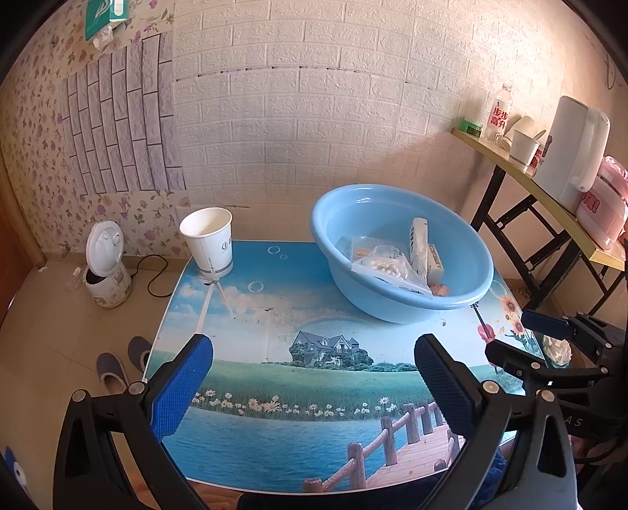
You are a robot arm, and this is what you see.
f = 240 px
What's the distance from my viewpoint to the point at column 300, row 108, in metres? Answer in a sentence.

Along the camera's viewing axis, the point at column 300, row 108 is 0.583 metres out.

Which is the more distant of the point at column 397, row 266 and the point at column 118, row 165? Answer in a sentence.

In this photo, of the point at column 397, row 266 and the point at column 118, row 165, the more distant one is the point at column 118, row 165.

depth of the point at column 131, row 158
(in metres) Answer in a sentence.

The depth of the point at column 131, row 158 is 0.640 metres.

Estimate the camera's range to the point at column 417, row 449. (in metres) Answer in a sentence.

The distance from the camera to the point at column 417, row 449 is 0.177 metres.

What distance separates the point at column 369, row 414 from the camera, in metres? Answer in a sentence.

Measured from the camera, the point at column 369, row 414 is 0.210 metres away.

What's the distance from my viewpoint to the point at column 357, row 160, in metres? Answer in a sentence.

Along the camera's viewing axis, the point at column 357, row 160 is 0.697 metres out.

Tell me how far it is between the point at column 357, row 160 and the point at column 417, row 449. (in metres) Answer in a sentence.

The Euclidean distance from the point at column 357, row 160 to the point at column 417, row 449 measures 0.735 metres.

